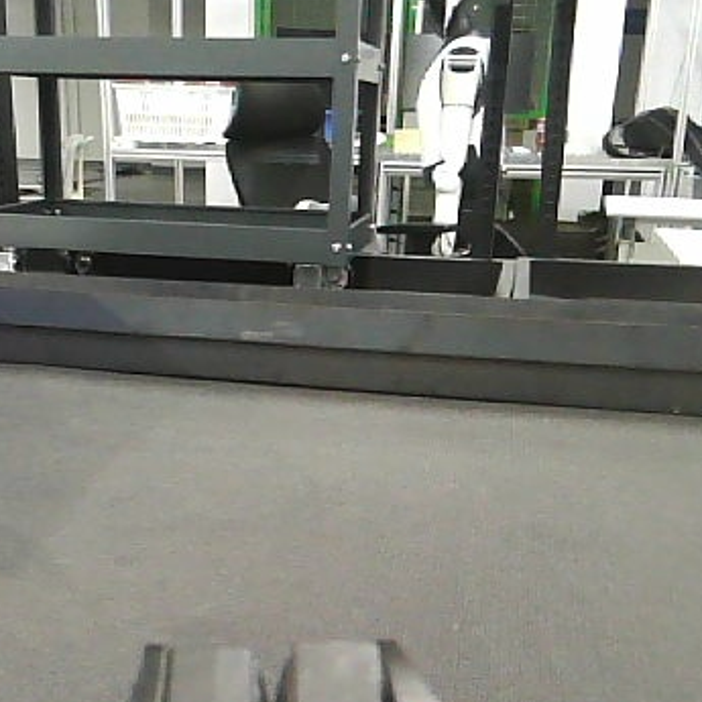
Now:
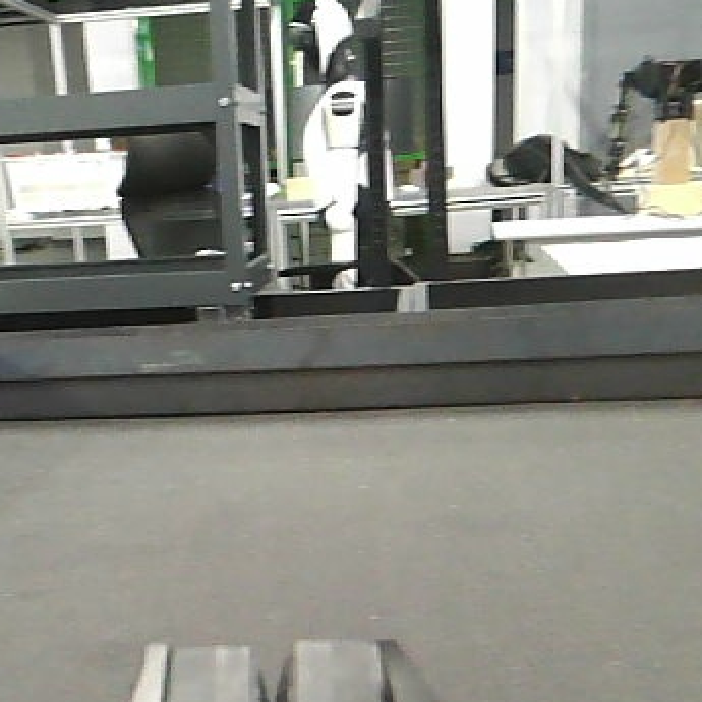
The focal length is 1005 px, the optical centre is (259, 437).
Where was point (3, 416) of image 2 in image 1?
[103, 365]
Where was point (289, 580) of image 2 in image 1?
[374, 576]
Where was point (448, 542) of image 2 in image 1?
[534, 555]
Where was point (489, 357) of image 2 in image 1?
[593, 361]
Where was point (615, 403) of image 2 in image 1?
out of view
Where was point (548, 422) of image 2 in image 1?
[645, 435]
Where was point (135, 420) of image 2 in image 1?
[230, 384]
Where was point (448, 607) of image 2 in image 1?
[530, 625]
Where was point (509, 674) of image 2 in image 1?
out of view
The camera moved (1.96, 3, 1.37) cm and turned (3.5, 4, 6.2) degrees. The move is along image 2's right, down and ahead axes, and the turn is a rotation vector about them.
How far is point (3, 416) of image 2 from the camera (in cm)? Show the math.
Match in image 1: (103, 365)
Lens distortion: small
With the camera's turn undone = (103, 365) rotated by (-3.5, -4, -6.2) degrees = (27, 447)
Shift in y = 447 - 416 = 31 px
Pixels from centre = 447 - 437 = 10 px
Depth = (focal length * move down - pixels from centre * move ahead) / shift = (1005 * 3 - 10 * 1.37) / 31 = (3015 - 13.7) / 31 = 3001.3 / 31 = 96.8 cm
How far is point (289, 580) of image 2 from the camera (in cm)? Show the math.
Match in image 1: (374, 576)
Lens distortion: small
With the camera's turn undone = (374, 576) rotated by (-3.5, -4, -6.2) degrees = (322, 628)
Shift in y = 628 - 580 = 48 px
Pixels from centre = 628 - 437 = 191 px
Depth = (focal length * move down - pixels from centre * move ahead) / shift = (1005 * 3 - 191 * 1.37) / 48 = (3015 - 261.67) / 48 = 2753.33 / 48 = 57.4 cm
